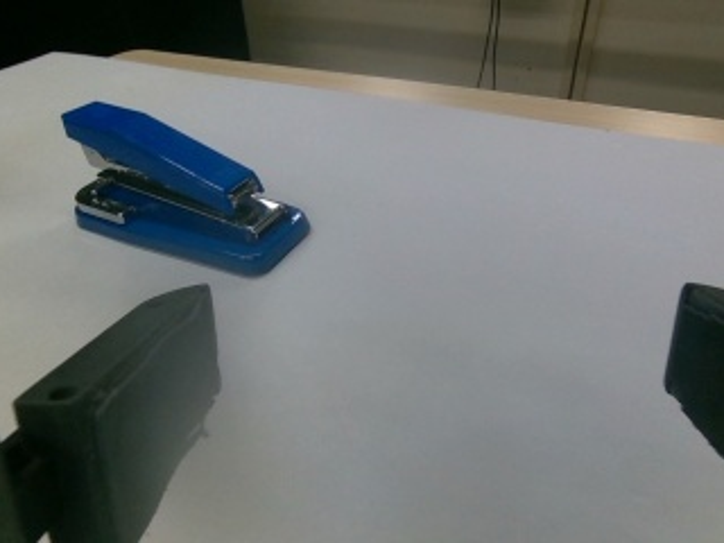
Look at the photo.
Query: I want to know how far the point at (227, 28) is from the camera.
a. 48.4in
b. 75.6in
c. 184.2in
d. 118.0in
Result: a.
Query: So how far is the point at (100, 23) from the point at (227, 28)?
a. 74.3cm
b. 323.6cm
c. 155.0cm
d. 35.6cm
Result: d.
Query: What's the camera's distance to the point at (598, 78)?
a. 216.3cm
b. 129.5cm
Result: b.
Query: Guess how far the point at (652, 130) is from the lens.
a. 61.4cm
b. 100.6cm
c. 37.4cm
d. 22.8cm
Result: c.
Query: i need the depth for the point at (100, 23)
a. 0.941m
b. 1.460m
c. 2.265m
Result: a.
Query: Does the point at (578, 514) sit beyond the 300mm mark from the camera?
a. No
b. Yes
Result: a.
